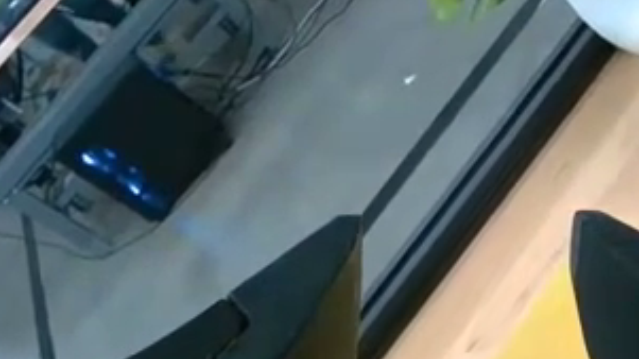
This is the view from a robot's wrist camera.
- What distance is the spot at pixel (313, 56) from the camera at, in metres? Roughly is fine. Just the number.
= 2.7
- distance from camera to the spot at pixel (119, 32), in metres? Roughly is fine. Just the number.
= 2.7
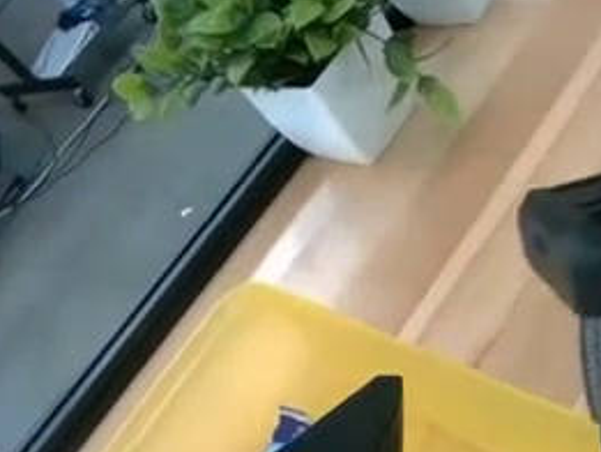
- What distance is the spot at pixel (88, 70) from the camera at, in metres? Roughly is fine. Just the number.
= 3.2
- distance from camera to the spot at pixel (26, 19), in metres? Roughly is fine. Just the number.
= 3.7
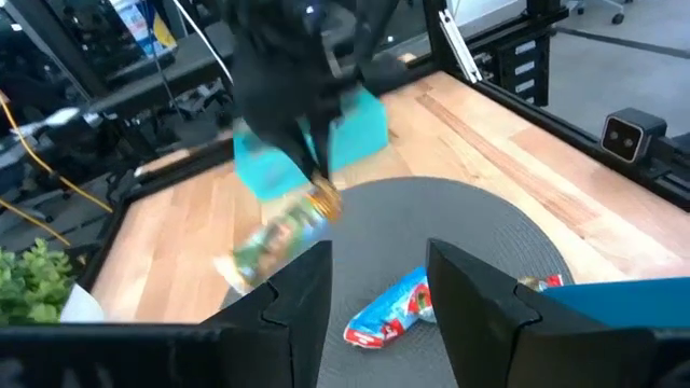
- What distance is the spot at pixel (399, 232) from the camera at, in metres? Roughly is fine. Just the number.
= 0.4
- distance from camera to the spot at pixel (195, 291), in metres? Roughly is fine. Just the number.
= 0.5
